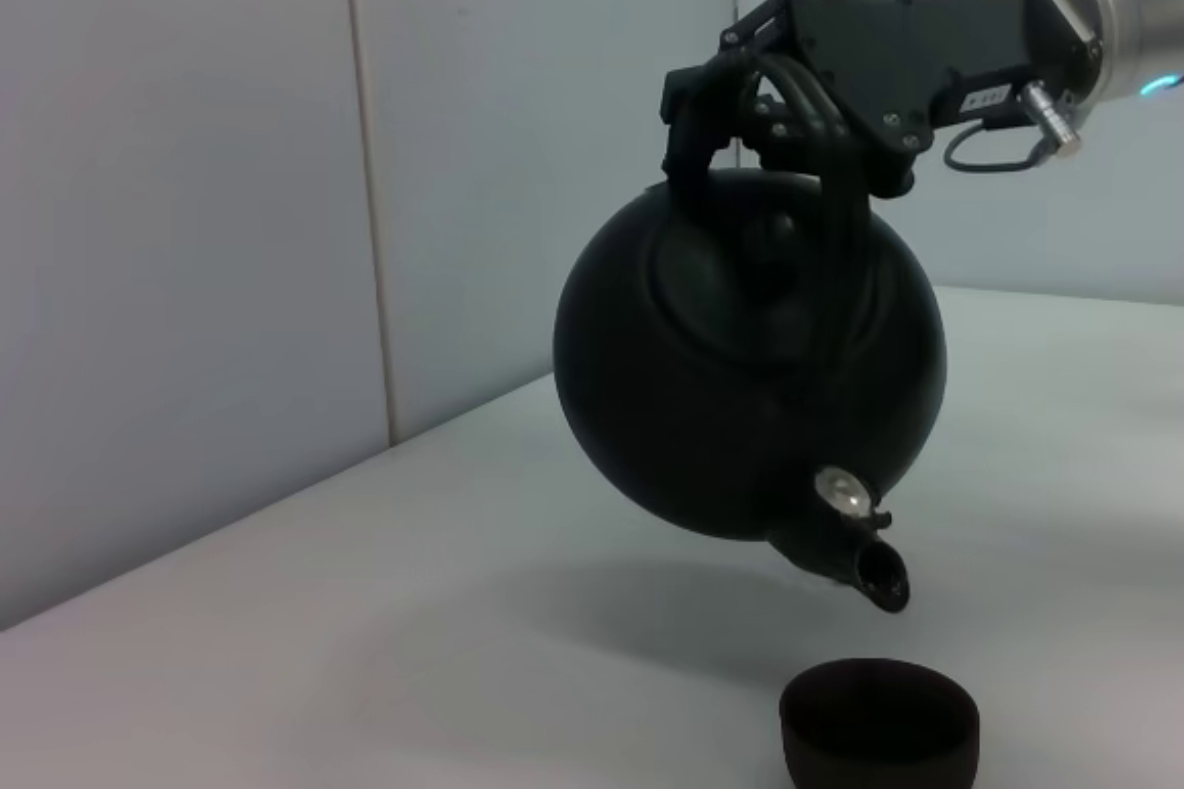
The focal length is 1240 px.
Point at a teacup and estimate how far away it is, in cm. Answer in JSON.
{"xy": [880, 720], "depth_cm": 32.4}
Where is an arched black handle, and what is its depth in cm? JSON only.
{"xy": [720, 113], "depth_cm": 35.8}
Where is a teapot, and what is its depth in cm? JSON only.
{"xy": [749, 373], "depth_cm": 34.4}
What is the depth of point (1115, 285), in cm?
85.5
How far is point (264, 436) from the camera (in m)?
0.554
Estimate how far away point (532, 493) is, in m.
0.555
